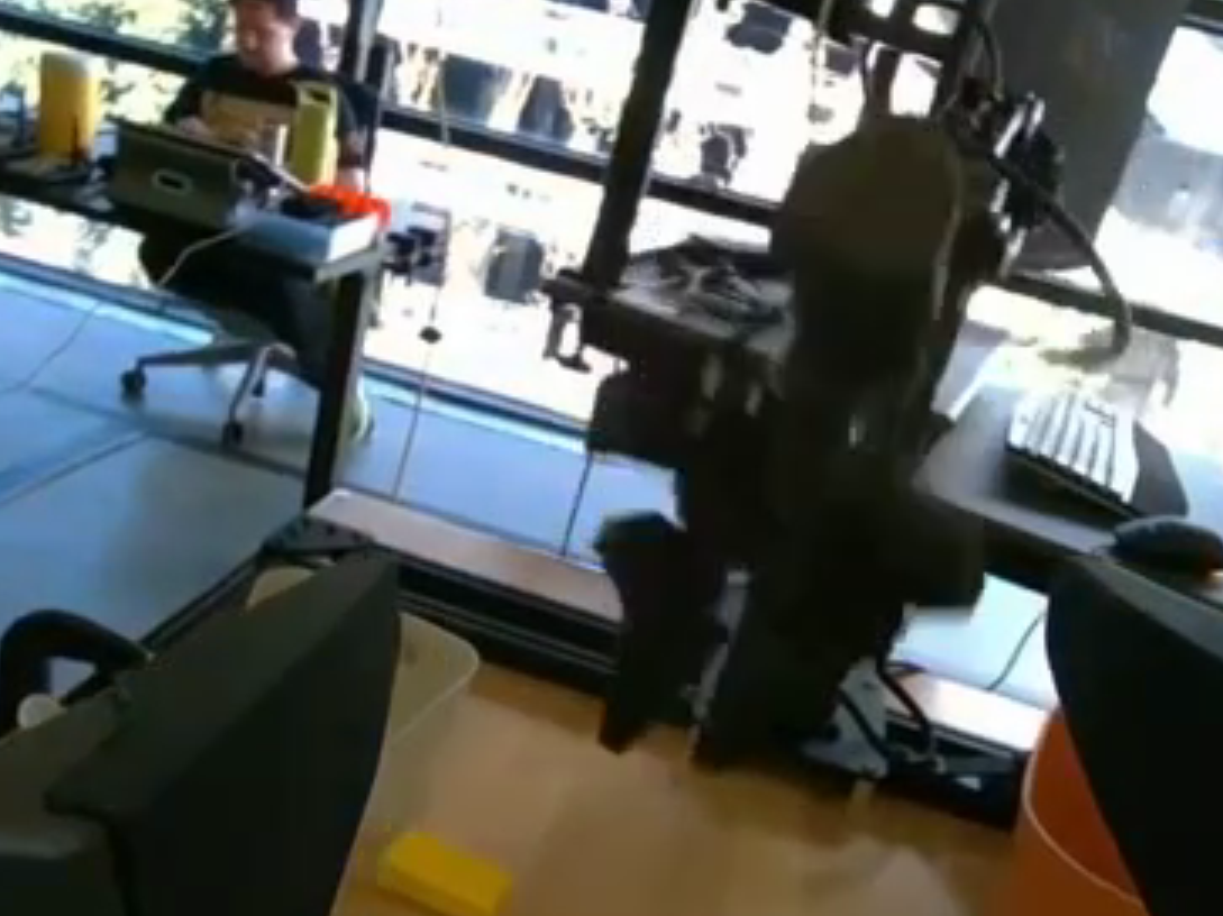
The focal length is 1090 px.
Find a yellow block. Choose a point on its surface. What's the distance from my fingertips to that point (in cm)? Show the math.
Where the fingertips would meet: at (718, 615), depth ≈ 11.0 cm
Yellow block: at (429, 870), depth ≈ 53.4 cm
Forward = object depth − fingertip depth = 53.4 − 11.0 = 42.4 cm
Right of the fingertips ≈ -10.2 cm
Down from the fingertips ≈ 20.0 cm
Straight-line distance = √(forward² + right² + down²) = √(42.4² + (-10.2)² + 20.0²) = 48.0 cm
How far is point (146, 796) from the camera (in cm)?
6.3
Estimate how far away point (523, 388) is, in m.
3.57
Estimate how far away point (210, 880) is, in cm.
7.0
